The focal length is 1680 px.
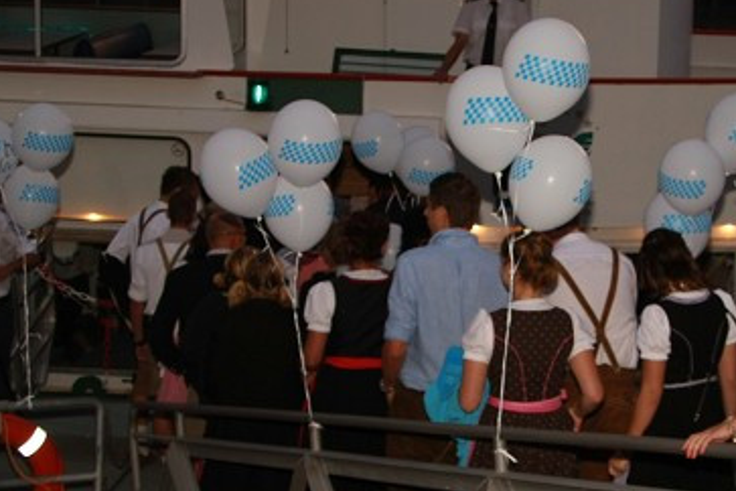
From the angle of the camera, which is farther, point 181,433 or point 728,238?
point 728,238

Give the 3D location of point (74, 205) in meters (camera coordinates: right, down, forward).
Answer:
(-1.78, -0.24, 10.54)

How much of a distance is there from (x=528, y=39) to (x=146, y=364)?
11.3 feet

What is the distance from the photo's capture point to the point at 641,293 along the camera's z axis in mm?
5805

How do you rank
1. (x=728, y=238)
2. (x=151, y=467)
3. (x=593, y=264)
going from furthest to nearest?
(x=728, y=238), (x=151, y=467), (x=593, y=264)

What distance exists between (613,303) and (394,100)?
4829mm

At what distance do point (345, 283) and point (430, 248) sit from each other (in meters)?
0.38

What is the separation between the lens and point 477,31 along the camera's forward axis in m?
10.4

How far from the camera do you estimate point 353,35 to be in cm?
1138

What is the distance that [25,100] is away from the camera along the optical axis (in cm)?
1054

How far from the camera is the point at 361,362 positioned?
6.23m

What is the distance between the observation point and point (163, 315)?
687 cm

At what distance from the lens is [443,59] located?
1113cm

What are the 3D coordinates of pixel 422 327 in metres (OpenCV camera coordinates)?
(0.20, 0.29, 5.99)

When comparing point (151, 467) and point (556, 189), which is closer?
point (556, 189)

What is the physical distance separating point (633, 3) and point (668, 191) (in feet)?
12.4

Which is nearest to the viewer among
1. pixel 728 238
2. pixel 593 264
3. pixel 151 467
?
pixel 593 264

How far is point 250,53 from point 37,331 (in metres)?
3.20

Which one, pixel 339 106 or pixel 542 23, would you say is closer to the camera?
pixel 542 23

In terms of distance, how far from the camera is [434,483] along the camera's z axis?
5051 mm

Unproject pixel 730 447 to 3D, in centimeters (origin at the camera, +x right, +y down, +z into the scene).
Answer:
(93, 52, 423)

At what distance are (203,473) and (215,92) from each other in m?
4.38

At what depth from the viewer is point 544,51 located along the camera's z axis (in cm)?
589
